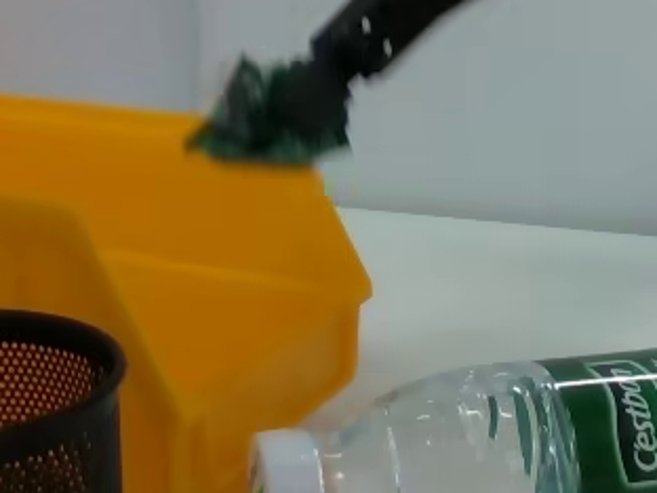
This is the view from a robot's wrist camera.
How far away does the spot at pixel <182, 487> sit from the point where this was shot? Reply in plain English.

Looking through the camera, the spot at pixel <182, 487> is about 385 mm away.

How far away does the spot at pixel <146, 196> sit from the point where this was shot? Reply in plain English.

Looking through the camera, the spot at pixel <146, 196> is about 513 mm away.

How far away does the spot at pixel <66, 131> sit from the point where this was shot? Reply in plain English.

Looking through the camera, the spot at pixel <66, 131> is about 521 mm away.

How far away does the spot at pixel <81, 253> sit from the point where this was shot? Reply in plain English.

Looking through the camera, the spot at pixel <81, 253> is about 372 mm away.

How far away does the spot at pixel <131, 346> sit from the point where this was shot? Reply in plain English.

Looking through the camera, the spot at pixel <131, 346> is about 371 mm away.

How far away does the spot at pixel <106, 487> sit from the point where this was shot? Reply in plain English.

Looking through the camera, the spot at pixel <106, 487> is about 297 mm away.

